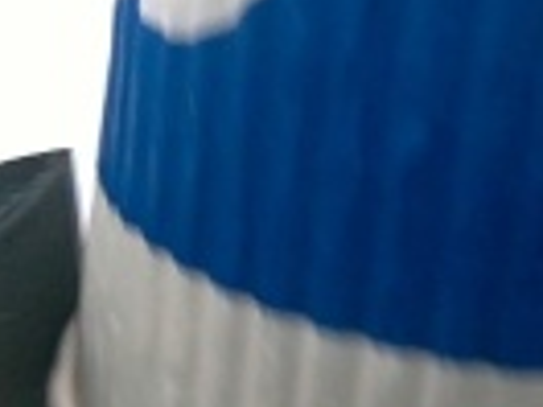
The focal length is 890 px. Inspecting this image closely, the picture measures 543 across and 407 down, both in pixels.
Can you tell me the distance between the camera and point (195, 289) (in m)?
0.065

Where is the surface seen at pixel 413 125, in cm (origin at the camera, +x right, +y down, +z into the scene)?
(0.9, -0.5, 5.3)

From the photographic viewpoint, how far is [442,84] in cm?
5.2

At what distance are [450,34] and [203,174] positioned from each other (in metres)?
0.020

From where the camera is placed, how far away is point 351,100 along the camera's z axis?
5.5 cm

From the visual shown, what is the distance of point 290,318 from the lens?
0.198 ft

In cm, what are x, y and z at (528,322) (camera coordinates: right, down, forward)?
(1.6, 0.7, 5.5)

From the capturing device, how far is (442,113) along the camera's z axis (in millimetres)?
52

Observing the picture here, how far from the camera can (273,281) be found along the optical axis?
6.0cm

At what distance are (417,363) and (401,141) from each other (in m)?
0.015

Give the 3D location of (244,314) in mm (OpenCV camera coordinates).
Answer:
(-2, 8, 62)

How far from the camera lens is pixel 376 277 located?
0.057m

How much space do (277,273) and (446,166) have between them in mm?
14

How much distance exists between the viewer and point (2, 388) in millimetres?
81

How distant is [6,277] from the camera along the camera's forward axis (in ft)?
0.269
